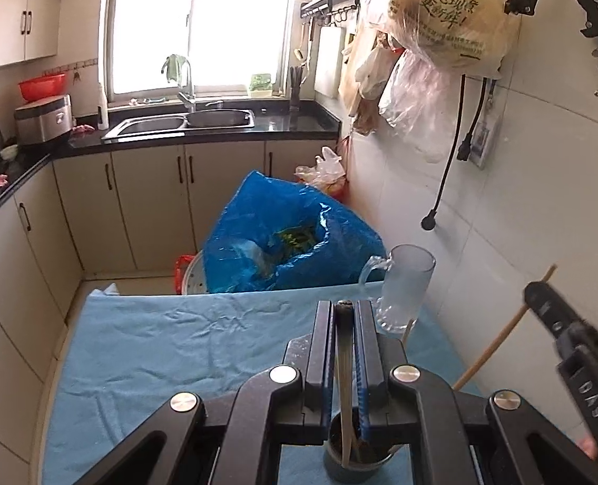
Input: please estimate depth for the dark utensil cup located at (354, 466)
Measure in centimeters.
Output: 28.7 cm
Input: Compute the depth of the blue plastic bag located at (284, 243) in camera coordinates. Measure in centimeters.
Output: 92.0 cm
Input: How far away does the blue towel located at (163, 374) sit from the point where this was shot? Measure in centimeters.
Output: 46.6 cm
Input: Need the farther of point (557, 112) and point (231, 131) from the camera.
Output: Point (231, 131)
Input: How far is point (531, 289) from where the picture was taken? Measure in centimeters.
Output: 17.1 cm
Input: Camera distance of point (123, 36)? Measure in centimeters.
Output: 147.9 cm
Input: depth from camera for point (108, 104)
Measure in centimeters.
Output: 166.4 cm
